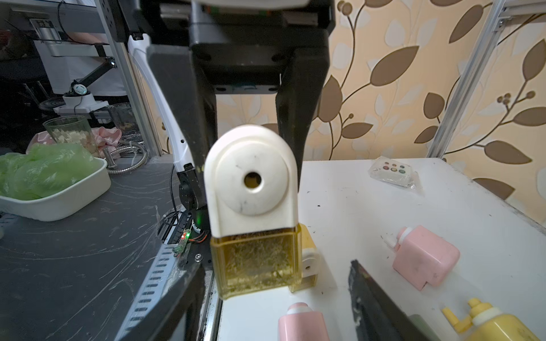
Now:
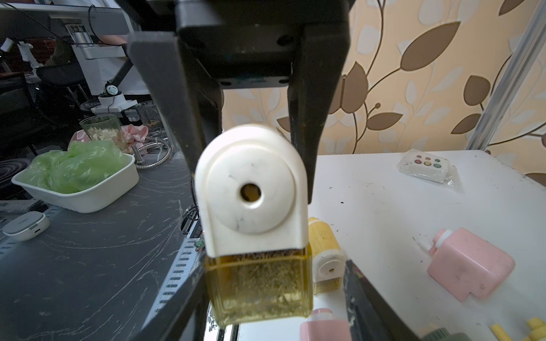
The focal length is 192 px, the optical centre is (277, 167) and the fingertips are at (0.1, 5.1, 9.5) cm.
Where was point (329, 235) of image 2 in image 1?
[306, 235]
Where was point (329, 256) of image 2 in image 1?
[306, 254]
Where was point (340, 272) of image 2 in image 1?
[316, 270]
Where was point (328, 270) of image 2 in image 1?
[305, 267]
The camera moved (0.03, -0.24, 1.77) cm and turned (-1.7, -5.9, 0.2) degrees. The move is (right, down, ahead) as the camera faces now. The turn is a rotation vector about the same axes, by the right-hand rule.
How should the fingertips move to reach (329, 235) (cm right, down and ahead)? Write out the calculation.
Same point in image 1: (306, 235)
Lens distortion: small
Corrected for the turn = (306, 235) rotated by (1.7, 5.9, -0.2) degrees = (326, 230)
Parallax in y = 230 - 235 = -5 px, too small to triangulate
Depth: about 27.8 cm
Right of the camera: about 7.5 cm
Down from the camera: about 9.2 cm
From the fingertips = (right, down, depth) - fingertips = (7.5, 9.2, 27.8) - (0.1, 5.1, 9.5) = (7.4, 4.1, 18.3) cm
Between the fingers? no
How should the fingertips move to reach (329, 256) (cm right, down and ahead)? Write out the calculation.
Same point in image 1: (306, 254)
Lens distortion: small
Corrected for the turn = (306, 254) rotated by (1.7, 5.9, -0.2) degrees = (326, 249)
Parallax in y = 249 - 256 = -7 px, too small to triangulate
Depth: about 25.7 cm
Right of the camera: about 7.0 cm
Down from the camera: about 11.1 cm
From the fingertips = (right, down, depth) - fingertips = (7.0, 11.1, 25.7) - (0.1, 5.1, 9.5) = (6.9, 6.0, 16.2) cm
Between the fingers? no
